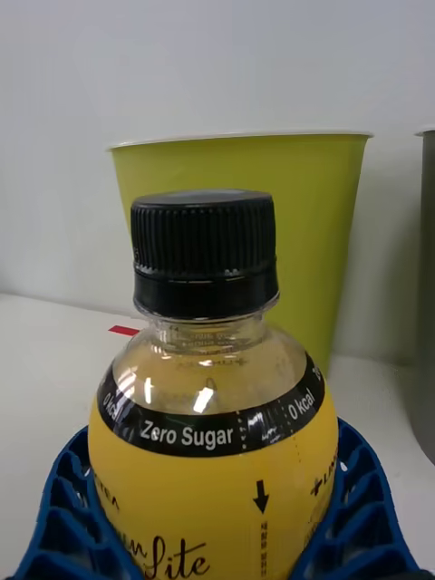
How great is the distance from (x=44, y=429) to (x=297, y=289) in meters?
0.249

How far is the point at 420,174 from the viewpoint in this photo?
314mm

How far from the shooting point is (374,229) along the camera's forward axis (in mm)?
348

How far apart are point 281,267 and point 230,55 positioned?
0.241 meters

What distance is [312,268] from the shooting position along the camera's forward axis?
0.244 m

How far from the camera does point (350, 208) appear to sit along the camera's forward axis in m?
0.250

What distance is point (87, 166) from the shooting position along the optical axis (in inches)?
18.47

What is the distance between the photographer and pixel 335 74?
1.024 feet

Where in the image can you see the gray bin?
(426, 290)

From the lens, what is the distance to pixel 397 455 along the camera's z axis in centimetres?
26.7

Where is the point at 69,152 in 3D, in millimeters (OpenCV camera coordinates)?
(-197, -186, 474)

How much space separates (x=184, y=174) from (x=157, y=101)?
0.234 metres

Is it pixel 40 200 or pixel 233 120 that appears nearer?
pixel 233 120

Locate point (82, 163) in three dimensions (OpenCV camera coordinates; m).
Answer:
(-0.179, -0.170, 0.471)

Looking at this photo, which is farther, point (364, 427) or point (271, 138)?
point (364, 427)

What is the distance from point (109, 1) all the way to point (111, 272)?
1.053 feet

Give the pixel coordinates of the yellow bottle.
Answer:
(213, 453)

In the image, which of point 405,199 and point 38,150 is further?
point 38,150

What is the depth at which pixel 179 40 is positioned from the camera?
35.8 cm
